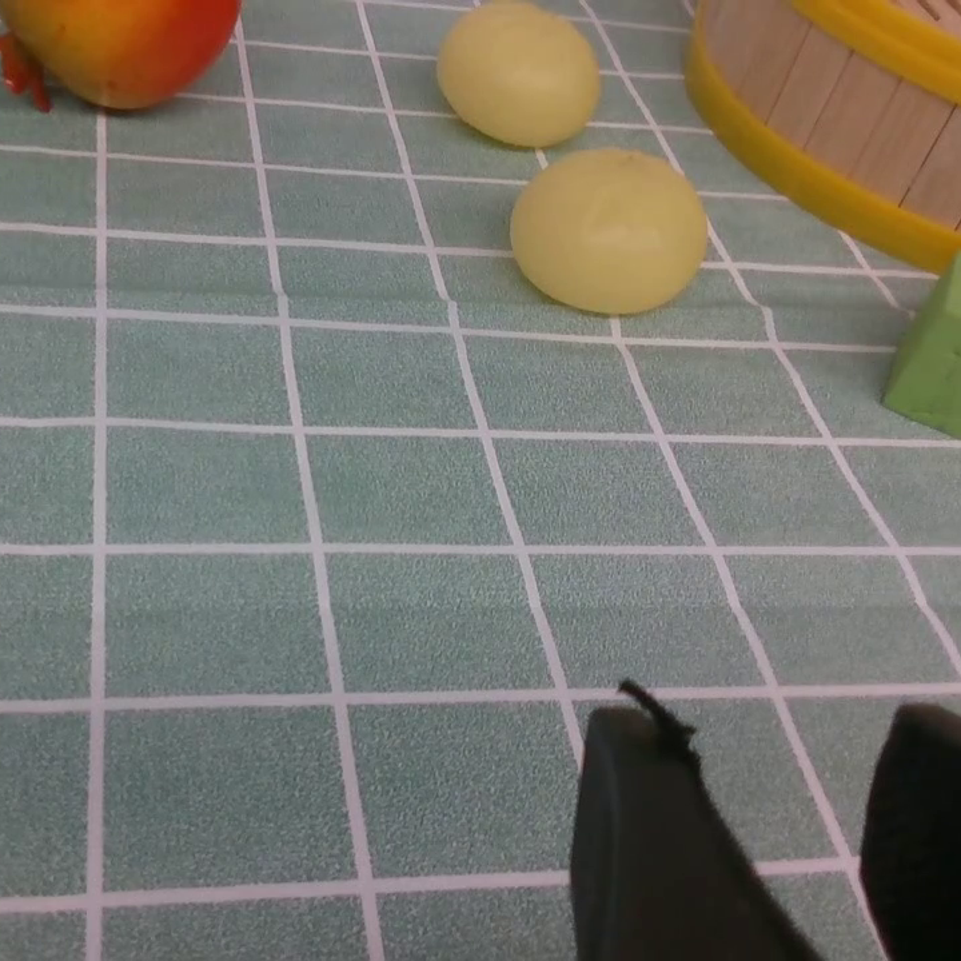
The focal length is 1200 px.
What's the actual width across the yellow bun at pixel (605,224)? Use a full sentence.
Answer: The width of the yellow bun at pixel (605,224) is 5cm.
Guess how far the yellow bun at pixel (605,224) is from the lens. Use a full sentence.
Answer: The yellow bun at pixel (605,224) is at a depth of 33cm.
